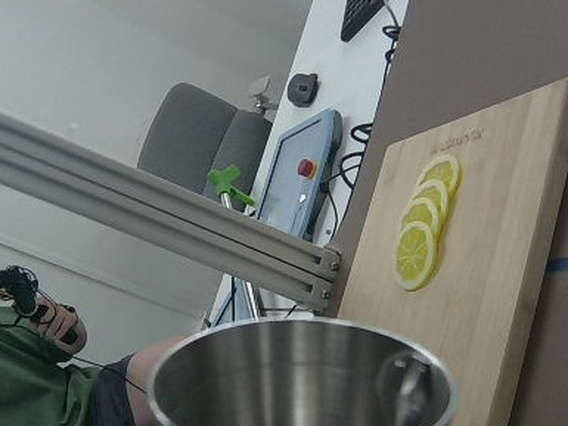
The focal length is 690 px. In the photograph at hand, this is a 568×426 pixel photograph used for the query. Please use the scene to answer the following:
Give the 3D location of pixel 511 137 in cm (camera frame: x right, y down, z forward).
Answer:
(17.6, -5.8, 54.7)

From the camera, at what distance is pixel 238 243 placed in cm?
70.0

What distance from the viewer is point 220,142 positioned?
2448 millimetres

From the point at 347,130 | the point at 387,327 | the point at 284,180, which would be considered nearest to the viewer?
the point at 387,327

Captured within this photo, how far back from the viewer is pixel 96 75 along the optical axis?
8.778ft

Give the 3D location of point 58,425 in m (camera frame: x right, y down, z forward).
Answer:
(-0.539, 0.508, 1.594)

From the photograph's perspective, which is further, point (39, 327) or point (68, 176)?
point (39, 327)

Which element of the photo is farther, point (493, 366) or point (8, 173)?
point (8, 173)

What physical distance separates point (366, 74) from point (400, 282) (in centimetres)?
65.3

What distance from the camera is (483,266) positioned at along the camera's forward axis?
515mm

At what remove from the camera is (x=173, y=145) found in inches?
94.75

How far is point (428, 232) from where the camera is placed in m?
0.579

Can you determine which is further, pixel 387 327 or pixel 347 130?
pixel 347 130

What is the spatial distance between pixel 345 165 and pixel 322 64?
1.361ft

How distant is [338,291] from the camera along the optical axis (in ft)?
2.343

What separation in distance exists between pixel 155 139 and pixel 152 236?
5.834 ft

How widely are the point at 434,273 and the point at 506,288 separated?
0.088m

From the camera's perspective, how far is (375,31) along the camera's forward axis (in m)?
1.219

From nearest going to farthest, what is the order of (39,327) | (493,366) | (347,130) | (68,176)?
1. (493,366)
2. (68,176)
3. (347,130)
4. (39,327)

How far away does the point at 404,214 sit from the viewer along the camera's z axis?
0.619 meters

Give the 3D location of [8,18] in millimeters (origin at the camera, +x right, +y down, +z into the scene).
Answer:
(-1045, -739, 2565)

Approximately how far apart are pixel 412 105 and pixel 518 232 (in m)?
0.294

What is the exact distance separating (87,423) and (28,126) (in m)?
1.133
